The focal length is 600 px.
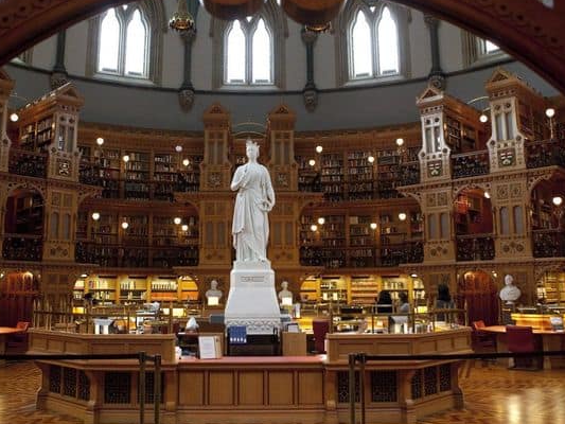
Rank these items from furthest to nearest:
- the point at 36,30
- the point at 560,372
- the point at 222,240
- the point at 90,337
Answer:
the point at 222,240, the point at 560,372, the point at 90,337, the point at 36,30

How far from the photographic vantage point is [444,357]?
19.2ft

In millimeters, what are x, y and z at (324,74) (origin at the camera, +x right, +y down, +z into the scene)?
(1691, -5513, 24163)

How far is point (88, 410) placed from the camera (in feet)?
23.9

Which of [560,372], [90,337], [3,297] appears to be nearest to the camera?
[90,337]

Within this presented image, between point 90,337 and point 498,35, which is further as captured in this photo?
point 90,337

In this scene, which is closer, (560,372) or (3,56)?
(3,56)

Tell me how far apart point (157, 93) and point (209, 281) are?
8.10 meters

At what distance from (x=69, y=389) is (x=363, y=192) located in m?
15.3

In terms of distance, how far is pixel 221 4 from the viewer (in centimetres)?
274

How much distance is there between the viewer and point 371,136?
22028mm

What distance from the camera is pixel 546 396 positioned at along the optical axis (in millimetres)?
9695

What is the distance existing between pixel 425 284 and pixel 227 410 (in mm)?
12480

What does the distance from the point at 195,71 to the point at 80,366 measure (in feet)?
60.1

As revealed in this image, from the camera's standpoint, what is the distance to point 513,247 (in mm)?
17359

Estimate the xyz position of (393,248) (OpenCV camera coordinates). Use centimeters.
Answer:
(381, 125, 2100)

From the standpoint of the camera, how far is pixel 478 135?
21.5 metres

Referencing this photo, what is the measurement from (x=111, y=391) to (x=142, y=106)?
1727 cm

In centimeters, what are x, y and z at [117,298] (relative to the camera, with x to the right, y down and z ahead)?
(-581, 303, 2102)

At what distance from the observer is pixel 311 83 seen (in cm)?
2383

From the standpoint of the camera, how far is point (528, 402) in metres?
9.16

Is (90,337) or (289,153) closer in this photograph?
(90,337)

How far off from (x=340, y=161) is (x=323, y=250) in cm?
339
